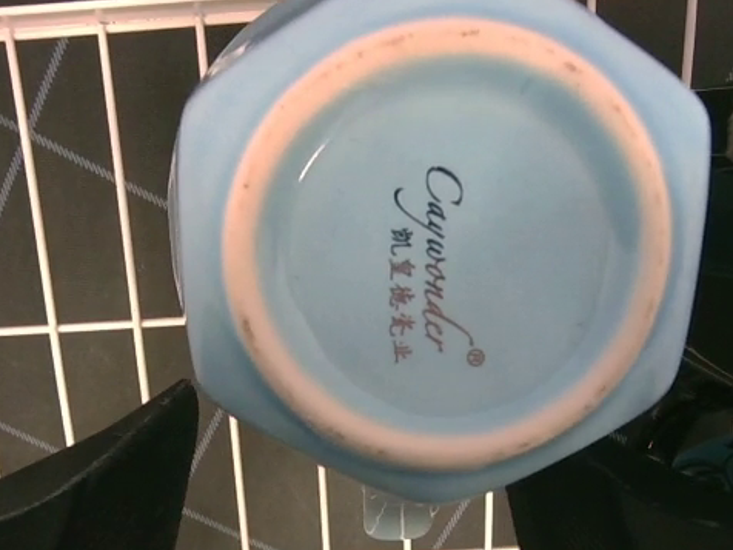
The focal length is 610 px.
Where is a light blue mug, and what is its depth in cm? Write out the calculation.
Pixel: (438, 188)
Endpoints: (171, 187), (697, 262)
Apparent size = √((697 - 171)² + (262 - 187)²) = 531 px
True size ≈ 6.5 cm
Depth = focal length · true size / apparent size = 610 · 6.5 / 531 = 7.5 cm
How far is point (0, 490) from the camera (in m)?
0.087
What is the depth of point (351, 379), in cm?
7.5
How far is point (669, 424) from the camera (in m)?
0.173
